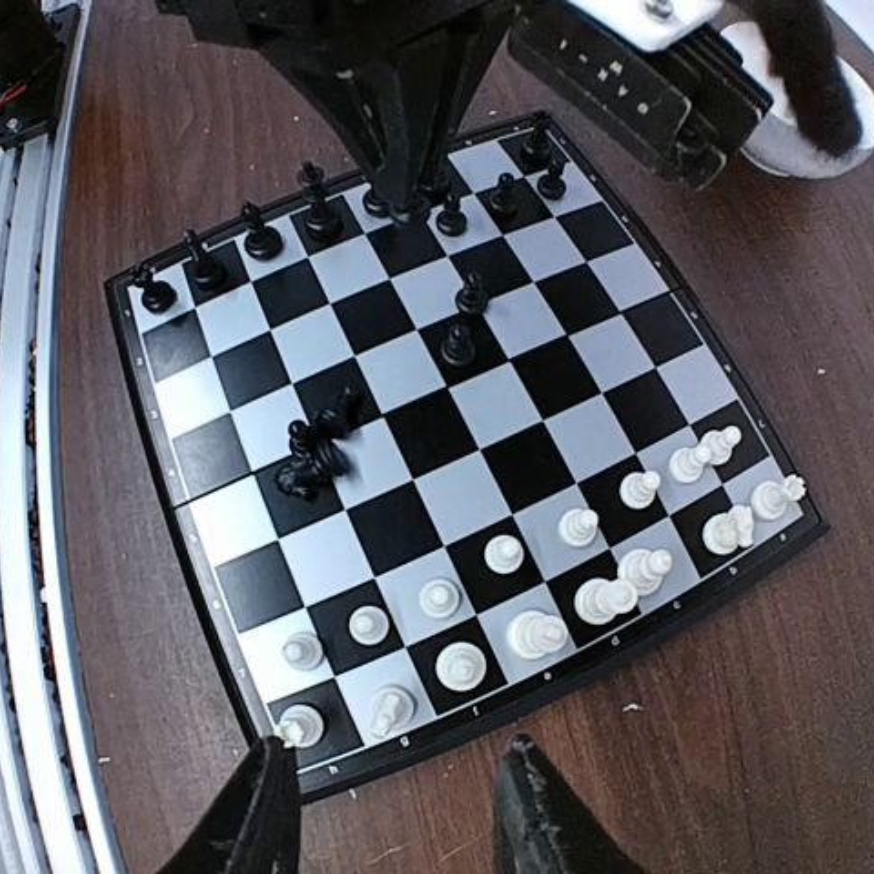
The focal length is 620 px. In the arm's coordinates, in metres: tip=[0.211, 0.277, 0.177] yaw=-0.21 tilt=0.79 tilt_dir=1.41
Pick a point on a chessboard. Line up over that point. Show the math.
Chessboard: at (530, 519)
Spot straight below the gripper: (413, 705)
Offset right in the image ≈ 0.052 m
Offset up in the image ≈ 0.074 m
Image right, in the arm's axes = (cos(yaw), sin(yaw)) = (cos(-0.21), sin(-0.21)) = (0.978, -0.208)
Image up, in the arm's axes = (-sin(yaw), cos(yaw)) = (0.208, 0.978)
Move = offset right · image right + offset up · image up = 0.052 · (0.978, -0.208) + 0.074 · (0.208, 0.978) = (0.066, 0.062) m
Goal = tip + move = (0.211, 0.277) + (0.066, 0.062) = (0.277, 0.339) m
Length of the move = √(0.066² + 0.062²) = 0.091 m
Already lined up (within 0.02 m)? 0.091 ≥ 0.02, so no
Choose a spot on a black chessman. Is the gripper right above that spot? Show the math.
Black chessman: at (159, 295)
Spot straight below the gripper: (413, 705)
Offset right in the image ≈ -0.124 m
Offset up in the image ≈ 0.194 m
Image right, in the arm's axes = (cos(yaw), sin(yaw)) = (cos(-0.21), sin(-0.21)) = (0.978, -0.208)
Image up, in the arm's axes = (-sin(yaw), cos(yaw)) = (0.208, 0.978)
Move = offset right · image right + offset up · image up = -0.124 · (0.978, -0.208) + 0.194 · (0.208, 0.978) = (-0.081, 0.216) m
Goal = tip + move = (0.211, 0.277) + (-0.081, 0.216) = (0.130, 0.493) m
Length of the move = √((-0.081)² + 0.216²) = 0.231 m
Lined up (within 0.02 m)? 0.231 ≥ 0.02, so no
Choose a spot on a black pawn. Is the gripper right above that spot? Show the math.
Black pawn: at (263, 241)
Spot straight below the gripper: (413, 705)
Offset right in the image ≈ -0.069 m
Offset up in the image ≈ 0.220 m
Image right, in the arm's axes = (cos(yaw), sin(yaw)) = (cos(-0.21), sin(-0.21)) = (0.978, -0.208)
Image up, in the arm's axes = (-sin(yaw), cos(yaw)) = (0.208, 0.978)
Move = offset right · image right + offset up · image up = -0.069 · (0.978, -0.208) + 0.220 · (0.208, 0.978) = (-0.022, 0.230) m
Goal = tip + move = (0.211, 0.277) + (-0.022, 0.230) = (0.189, 0.507) m
Length of the move = √((-0.022)² + 0.230²) = 0.231 m
Lined up (within 0.02 m)? 0.231 ≥ 0.02, so no
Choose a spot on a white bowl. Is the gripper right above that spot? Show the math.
White bowl: at (778, 150)
Spot straight below the gripper: (413, 705)
Offset right in the image ≈ 0.224 m
Offset up in the image ≈ 0.269 m
Image right, in the arm's axes = (cos(yaw), sin(yaw)) = (cos(-0.21), sin(-0.21)) = (0.978, -0.208)
Image up, in the arm's axes = (-sin(yaw), cos(yaw)) = (0.208, 0.978)
Move = offset right · image right + offset up · image up = 0.224 · (0.978, -0.208) + 0.269 · (0.208, 0.978) = (0.275, 0.216) m
Goal = tip + move = (0.211, 0.277) + (0.275, 0.216) = (0.486, 0.493) m
Length of the move = √(0.275² + 0.216²) = 0.350 m
Lined up (within 0.02 m)? 0.350 ≥ 0.02, so no
